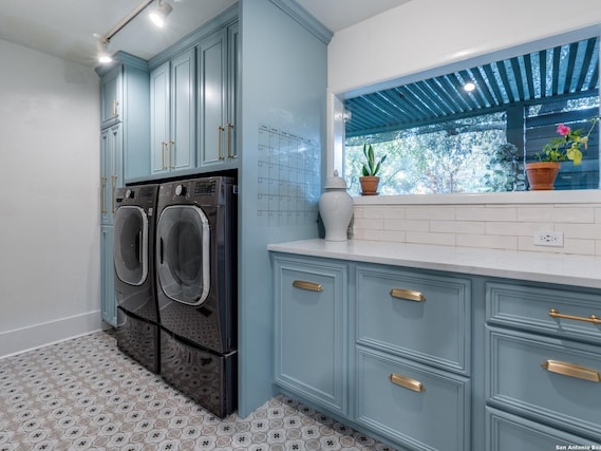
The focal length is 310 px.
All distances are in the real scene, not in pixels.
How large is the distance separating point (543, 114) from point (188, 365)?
278 centimetres

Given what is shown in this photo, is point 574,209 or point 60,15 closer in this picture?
point 574,209

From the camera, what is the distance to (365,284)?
1.45 meters

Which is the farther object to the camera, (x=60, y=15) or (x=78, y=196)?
(x=78, y=196)

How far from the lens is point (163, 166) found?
2.66 meters

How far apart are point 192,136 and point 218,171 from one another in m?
0.65

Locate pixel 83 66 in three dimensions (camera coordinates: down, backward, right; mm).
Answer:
(-1461, -2907, -1981)

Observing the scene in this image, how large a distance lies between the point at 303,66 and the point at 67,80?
222 cm

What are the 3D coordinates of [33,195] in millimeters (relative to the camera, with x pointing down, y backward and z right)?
(-246, -2649, -2220)

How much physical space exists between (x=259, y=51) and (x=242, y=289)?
1335 millimetres

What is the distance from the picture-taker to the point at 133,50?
2594 mm

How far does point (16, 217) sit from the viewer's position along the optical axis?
101 inches

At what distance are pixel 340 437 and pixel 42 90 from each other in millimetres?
3426

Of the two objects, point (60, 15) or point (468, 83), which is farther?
point (468, 83)

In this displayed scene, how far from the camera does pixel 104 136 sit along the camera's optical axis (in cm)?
294

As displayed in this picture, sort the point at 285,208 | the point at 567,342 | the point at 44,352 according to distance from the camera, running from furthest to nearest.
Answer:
the point at 44,352 → the point at 285,208 → the point at 567,342

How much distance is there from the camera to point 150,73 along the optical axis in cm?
281

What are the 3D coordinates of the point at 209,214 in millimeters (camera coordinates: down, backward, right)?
(-56, -1661, -479)

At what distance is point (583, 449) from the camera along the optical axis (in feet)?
3.20

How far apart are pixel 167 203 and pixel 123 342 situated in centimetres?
129

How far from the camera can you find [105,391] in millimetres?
1971

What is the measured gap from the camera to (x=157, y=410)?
178cm

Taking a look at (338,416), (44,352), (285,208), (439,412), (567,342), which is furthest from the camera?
(44,352)
